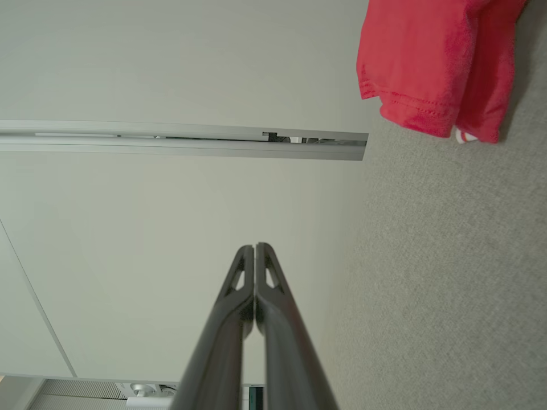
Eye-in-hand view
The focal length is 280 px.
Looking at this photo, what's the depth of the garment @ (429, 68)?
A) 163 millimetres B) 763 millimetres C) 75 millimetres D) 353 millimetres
A)
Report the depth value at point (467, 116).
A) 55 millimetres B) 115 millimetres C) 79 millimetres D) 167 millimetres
D)
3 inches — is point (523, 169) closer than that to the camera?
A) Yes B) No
B)
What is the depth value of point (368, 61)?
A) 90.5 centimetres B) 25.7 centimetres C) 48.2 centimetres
B)
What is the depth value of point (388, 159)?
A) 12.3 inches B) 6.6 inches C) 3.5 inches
A)
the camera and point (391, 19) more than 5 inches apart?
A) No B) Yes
B)
